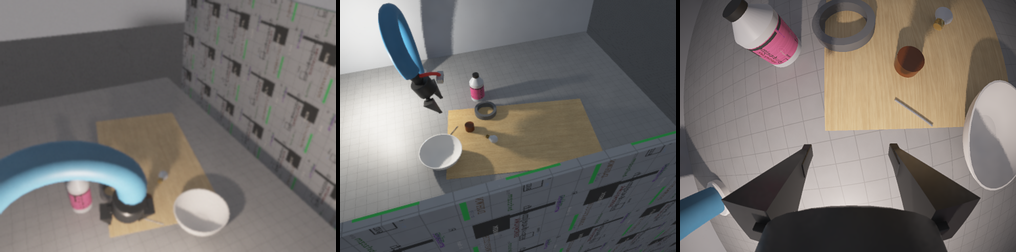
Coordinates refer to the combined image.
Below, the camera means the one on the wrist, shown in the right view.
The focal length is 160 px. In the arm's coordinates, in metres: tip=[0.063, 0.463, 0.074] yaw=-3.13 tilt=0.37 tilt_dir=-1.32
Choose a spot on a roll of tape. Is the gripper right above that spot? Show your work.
Roll of tape: pixel (846, 42)
Going straight down, the gripper lands at: (855, 140)
Gap right in the picture ≈ -0.009 m
Gap up in the picture ≈ 0.144 m
Picture right, in the arm's axes = (cos(yaw), sin(yaw)) = (cos(-3.13), sin(-3.13)) = (-1.000, -0.012)
Picture up, in the arm's axes = (-sin(yaw), cos(yaw)) = (0.012, -1.000)
Move = gap right × picture right + gap up × picture up = -0.009 × (-1.000, -0.012) + 0.144 × (0.012, -1.000) = (0.011, -0.144) m
New position = tip + move = (0.063, 0.463) + (0.011, -0.144) = (0.074, 0.319) m
Distance to move = √(0.011² + (-0.144)²) = 0.144 m
Lined up (within 0.02 m)? 0.144 ≥ 0.02, so no
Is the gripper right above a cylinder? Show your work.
Cylinder: pixel (909, 61)
Going straight down, the gripper lands at: (855, 140)
Gap right in the picture ≈ 0.077 m
Gap up in the picture ≈ 0.110 m
Picture right, in the arm's axes = (cos(yaw), sin(yaw)) = (cos(-3.13), sin(-3.13)) = (-1.000, -0.012)
Picture up, in the arm's axes = (-sin(yaw), cos(yaw)) = (0.012, -1.000)
Move = gap right × picture right + gap up × picture up = 0.077 × (-1.000, -0.012) + 0.110 × (0.012, -1.000) = (-0.076, -0.111) m
New position = tip + move = (0.063, 0.463) + (-0.076, -0.111) = (-0.013, 0.352) m
Distance to move = √((-0.076)² + (-0.111)²) = 0.135 m
Lined up (within 0.02 m)? 0.135 ≥ 0.02, so no
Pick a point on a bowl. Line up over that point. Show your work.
Bowl: pixel (992, 135)
Going straight down, the gripper lands at: (855, 140)
Gap right in the picture ≈ 0.251 m
Gap up in the picture ≈ 0.002 m
Picture right, in the arm's axes = (cos(yaw), sin(yaw)) = (cos(-3.13), sin(-3.13)) = (-1.000, -0.012)
Picture up, in the arm's axes = (-sin(yaw), cos(yaw)) = (0.012, -1.000)
Move = gap right × picture right + gap up × picture up = 0.251 × (-1.000, -0.012) + 0.002 × (0.012, -1.000) = (-0.251, -0.005) m
New position = tip + move = (0.063, 0.463) + (-0.251, -0.005) = (-0.188, 0.458) m
Distance to move = √((-0.251)² + (-0.005)²) = 0.251 m
Lined up to begin with (within 0.02 m)? 0.251 ≥ 0.02, so no
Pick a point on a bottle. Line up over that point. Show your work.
Bottle: pixel (763, 32)
Going straight down, the gripper lands at: (855, 140)
Gap right in the picture ≈ -0.100 m
Gap up in the picture ≈ 0.136 m
Picture right, in the arm's axes = (cos(yaw), sin(yaw)) = (cos(-3.13), sin(-3.13)) = (-1.000, -0.012)
Picture up, in the arm's axes = (-sin(yaw), cos(yaw)) = (0.012, -1.000)
Move = gap right × picture right + gap up × picture up = -0.100 × (-1.000, -0.012) + 0.136 × (0.012, -1.000) = (0.102, -0.135) m
New position = tip + move = (0.063, 0.463) + (0.102, -0.135) = (0.165, 0.328) m
Distance to move = √(0.102² + (-0.135)²) = 0.169 m
Lined up to begin with (within 0.02 m)? 0.169 ≥ 0.02, so no
